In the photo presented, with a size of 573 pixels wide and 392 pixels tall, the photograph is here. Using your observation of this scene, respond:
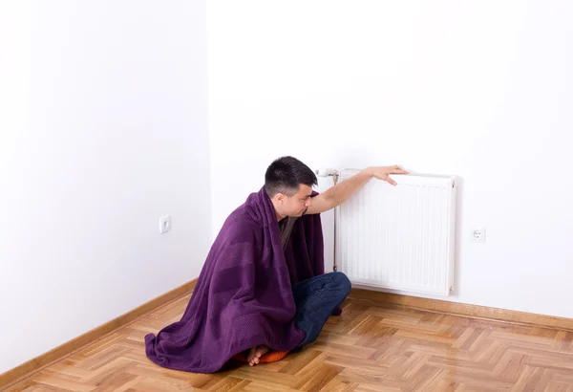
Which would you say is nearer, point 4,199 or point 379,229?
point 4,199

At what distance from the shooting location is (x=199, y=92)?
4191 millimetres

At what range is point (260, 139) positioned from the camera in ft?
13.6

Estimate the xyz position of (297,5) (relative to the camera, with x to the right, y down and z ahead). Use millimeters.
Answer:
(59, -1023, 3908)

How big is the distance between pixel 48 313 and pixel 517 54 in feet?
8.04

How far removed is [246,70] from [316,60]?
44cm

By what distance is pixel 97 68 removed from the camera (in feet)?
11.2

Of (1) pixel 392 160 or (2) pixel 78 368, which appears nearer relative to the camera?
(2) pixel 78 368

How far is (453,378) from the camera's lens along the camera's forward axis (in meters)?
2.99

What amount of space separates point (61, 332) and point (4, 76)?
1165mm

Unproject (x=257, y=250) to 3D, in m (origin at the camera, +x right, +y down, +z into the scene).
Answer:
(-0.13, 0.24, 3.25)

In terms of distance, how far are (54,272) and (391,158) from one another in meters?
1.75

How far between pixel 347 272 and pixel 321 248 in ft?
0.94

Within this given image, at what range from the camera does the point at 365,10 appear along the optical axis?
147 inches

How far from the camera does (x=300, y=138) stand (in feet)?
13.2

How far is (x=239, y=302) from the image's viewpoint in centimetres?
308

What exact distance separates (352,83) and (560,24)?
105cm

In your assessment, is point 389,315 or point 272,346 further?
point 389,315

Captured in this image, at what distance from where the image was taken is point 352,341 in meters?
3.40

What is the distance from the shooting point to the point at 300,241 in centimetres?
361

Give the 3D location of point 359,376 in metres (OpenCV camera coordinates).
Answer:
(0.30, 0.75, 3.03)
